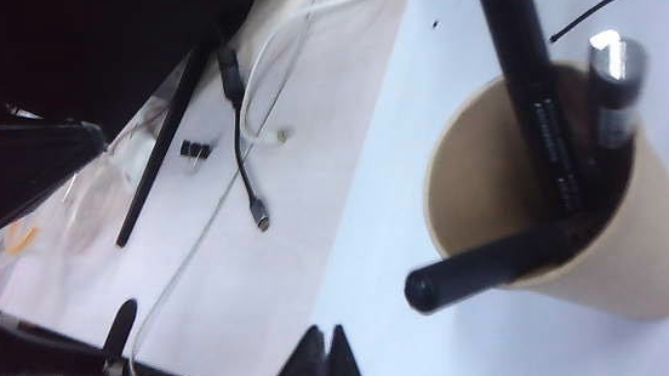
In the gripper frame, how far must I translate up or down so I'm aligned with the black marker at column 529, row 60 (centimeters)?

1.0 up

What's the left-right, up-down, front-back correction to get the jaws on the grey-glinting pen at column 617, row 78 (centimeters)?

6.0 right, then 2.5 up, then 4.9 forward

Current distance from fingertips to the cup at column 647, row 241 (centimeters)? Digits only.

10.5

What forward distance along the tool axis separates the fingertips from the black marker at column 529, row 60 (centimeters)? Digits only.

8.9

